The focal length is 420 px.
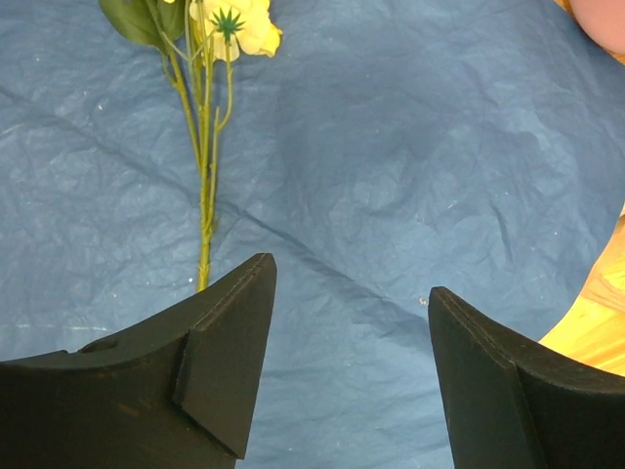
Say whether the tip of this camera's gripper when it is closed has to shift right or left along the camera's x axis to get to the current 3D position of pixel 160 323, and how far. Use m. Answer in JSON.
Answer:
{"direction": "left", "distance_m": 0.043}

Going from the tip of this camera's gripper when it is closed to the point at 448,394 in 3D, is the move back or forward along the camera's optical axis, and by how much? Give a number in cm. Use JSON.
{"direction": "back", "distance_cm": 3.8}

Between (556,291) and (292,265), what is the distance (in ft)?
0.69

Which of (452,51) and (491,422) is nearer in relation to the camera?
(491,422)

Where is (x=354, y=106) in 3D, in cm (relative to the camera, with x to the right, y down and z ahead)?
(3.2, -9.4, 31.2)

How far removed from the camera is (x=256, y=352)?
0.13 m

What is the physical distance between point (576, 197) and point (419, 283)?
142 millimetres

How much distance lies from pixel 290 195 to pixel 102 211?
0.13 metres

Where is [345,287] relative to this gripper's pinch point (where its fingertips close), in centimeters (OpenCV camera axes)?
(1.4, 2.1, 17.9)

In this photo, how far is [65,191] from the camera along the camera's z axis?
1.011ft

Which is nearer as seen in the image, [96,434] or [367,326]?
[96,434]

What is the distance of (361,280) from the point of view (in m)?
0.33

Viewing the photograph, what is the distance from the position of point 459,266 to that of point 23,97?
0.33 meters

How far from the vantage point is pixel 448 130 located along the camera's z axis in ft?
1.02

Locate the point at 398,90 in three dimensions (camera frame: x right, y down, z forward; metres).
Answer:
(0.065, -0.108, 0.312)

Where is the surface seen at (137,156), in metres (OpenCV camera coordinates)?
(-0.123, -0.055, 0.309)

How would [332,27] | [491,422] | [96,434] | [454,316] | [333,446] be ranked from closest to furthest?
[96,434] → [491,422] → [454,316] → [332,27] → [333,446]

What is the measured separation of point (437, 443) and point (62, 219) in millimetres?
340

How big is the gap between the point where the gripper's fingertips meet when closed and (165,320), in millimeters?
71

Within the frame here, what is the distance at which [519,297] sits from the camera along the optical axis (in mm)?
325

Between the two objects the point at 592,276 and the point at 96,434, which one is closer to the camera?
the point at 96,434

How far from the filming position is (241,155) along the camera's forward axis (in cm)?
31.3

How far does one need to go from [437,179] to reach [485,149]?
0.145 feet

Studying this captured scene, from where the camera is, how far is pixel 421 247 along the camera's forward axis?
1.058 ft

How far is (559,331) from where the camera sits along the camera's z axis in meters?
0.35

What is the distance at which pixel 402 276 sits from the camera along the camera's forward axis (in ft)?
1.08

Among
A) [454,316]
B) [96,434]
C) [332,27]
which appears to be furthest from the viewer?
[332,27]
